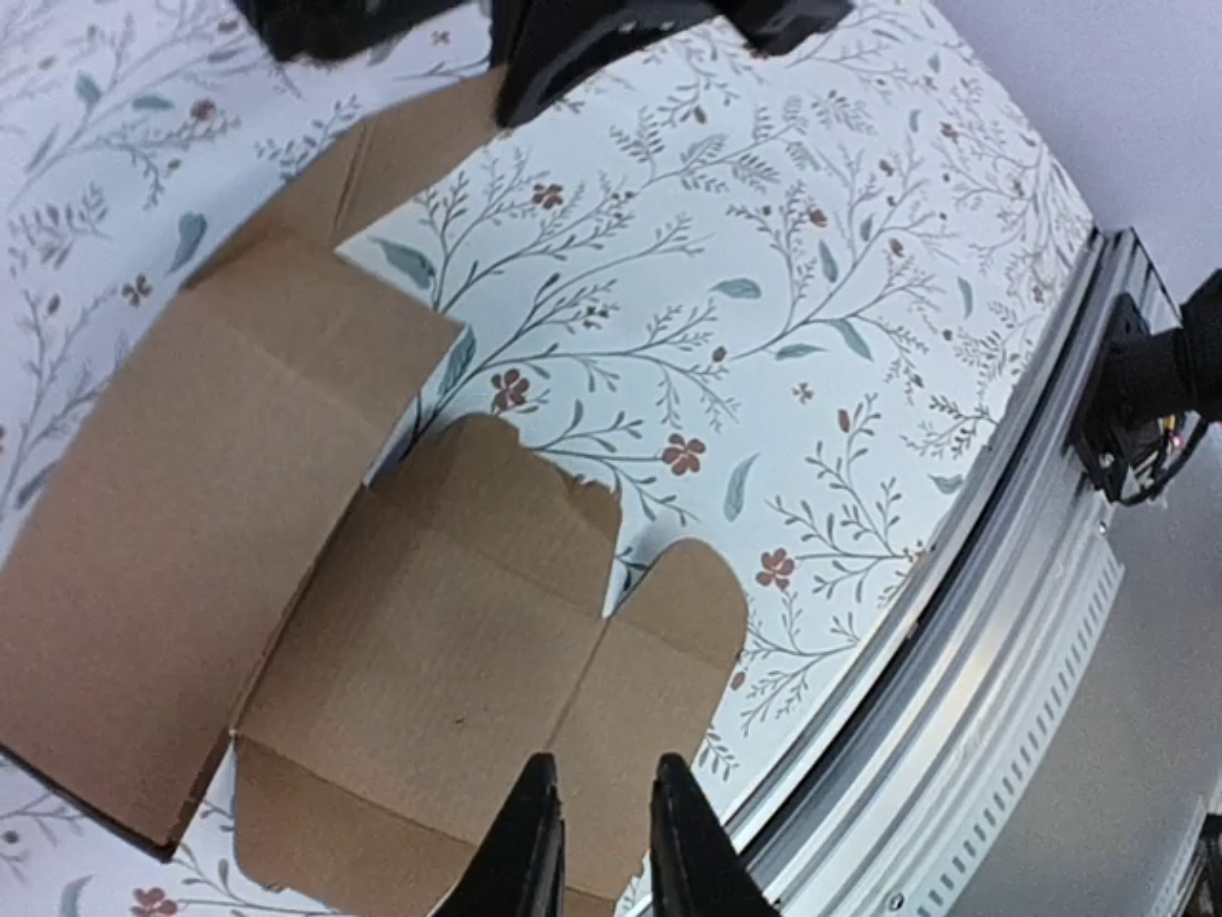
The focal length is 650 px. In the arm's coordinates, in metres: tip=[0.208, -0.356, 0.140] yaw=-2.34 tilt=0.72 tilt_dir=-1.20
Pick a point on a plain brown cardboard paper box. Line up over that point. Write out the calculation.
Plain brown cardboard paper box: at (167, 553)
Where the gripper would land: (477, 673)
Gap right in the picture ≈ -0.079 m
Gap up in the picture ≈ 0.035 m
Picture right, in the arm's axes = (cos(yaw), sin(yaw)) = (cos(-2.34), sin(-2.34)) = (-0.696, -0.718)
Picture up, in the arm's axes = (-sin(yaw), cos(yaw)) = (0.718, -0.696)
Move = gap right × picture right + gap up × picture up = -0.079 × (-0.696, -0.718) + 0.035 × (0.718, -0.696) = (0.080, 0.032) m
New position = tip + move = (0.208, -0.356) + (0.080, 0.032) = (0.288, -0.324) m
Length of the move = √(0.080² + 0.032²) = 0.086 m
Lined up before the move (within 0.02 m)? 0.086 ≥ 0.02, so no
